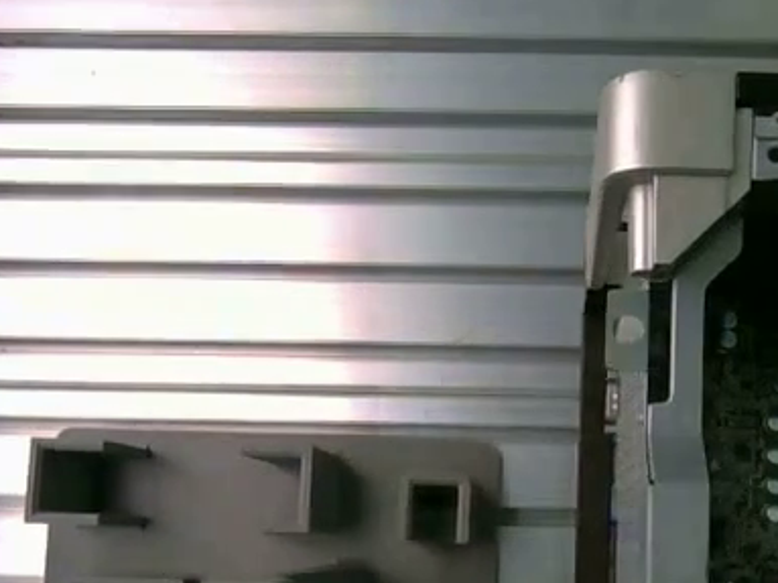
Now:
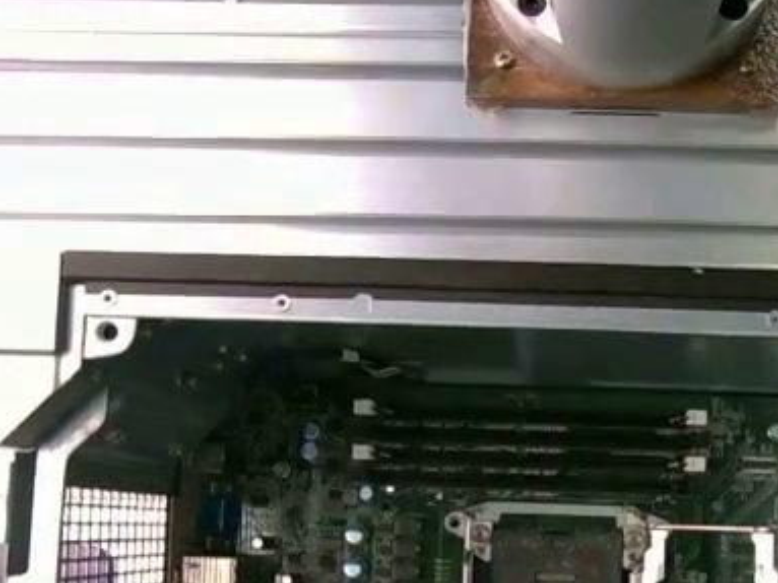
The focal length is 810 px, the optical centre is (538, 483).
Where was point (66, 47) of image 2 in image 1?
out of view
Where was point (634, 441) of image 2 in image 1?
out of view
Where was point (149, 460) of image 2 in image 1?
hidden
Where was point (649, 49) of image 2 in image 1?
out of view
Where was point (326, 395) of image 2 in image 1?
[741, 284]
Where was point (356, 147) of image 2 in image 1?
[733, 49]
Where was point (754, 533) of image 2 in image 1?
out of view
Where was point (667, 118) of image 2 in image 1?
out of view
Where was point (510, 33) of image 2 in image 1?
out of view
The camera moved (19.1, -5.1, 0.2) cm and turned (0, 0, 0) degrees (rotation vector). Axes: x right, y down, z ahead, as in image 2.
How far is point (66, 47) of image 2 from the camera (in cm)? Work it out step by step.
In image 1: out of view, so can't triangulate
Estimated depth ≈ 41.0 cm
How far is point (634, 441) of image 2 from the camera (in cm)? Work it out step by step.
In image 1: out of view, so can't triangulate
Estimated depth ≈ 37.0 cm
